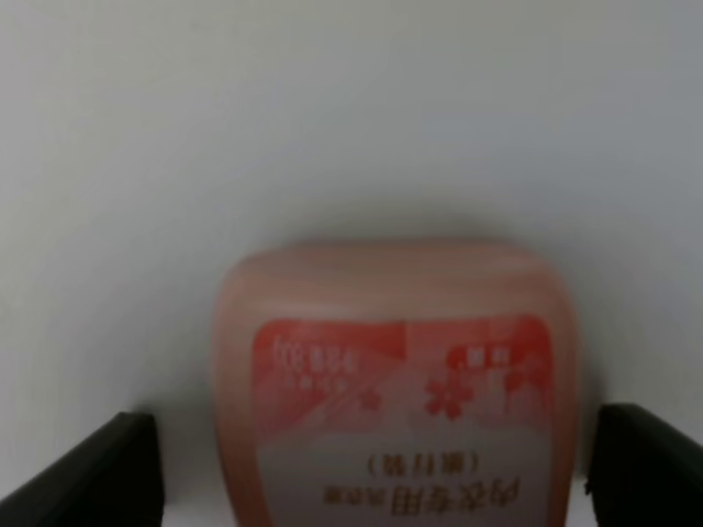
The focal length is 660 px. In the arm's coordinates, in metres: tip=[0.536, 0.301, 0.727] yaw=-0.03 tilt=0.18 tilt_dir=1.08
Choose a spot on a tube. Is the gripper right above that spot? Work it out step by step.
Tube: pixel (395, 383)
Where the gripper would land: (375, 431)
Error right in the image ≈ -0.001 m
Error up in the image ≈ 0.022 m
Image right, in the arm's axes = (cos(yaw), sin(yaw)) = (cos(-0.03), sin(-0.03)) = (1.000, -0.030)
Image up, in the arm's axes = (-sin(yaw), cos(yaw)) = (0.030, 1.000)
Move = error right × image right + error up × image up = -0.001 × (1.000, -0.030) + 0.022 × (0.030, 1.000) = (0.000, 0.022) m
Goal = tip + move = (0.536, 0.301) + (0.000, 0.022) = (0.536, 0.323) m
Length of the move = √(0.000² + 0.022²) = 0.022 m
Lined up (within 0.02 m)? 0.022 ≥ 0.02, so no
